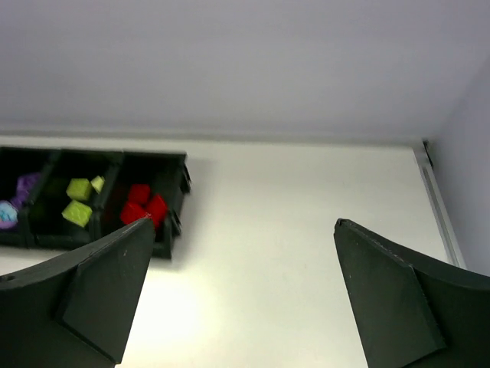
Find the distance between the red lego at (138, 195) and the camera. (Unit: m)
0.540 m
Is the red lego at (138, 195) on the gripper's right or left side?
left
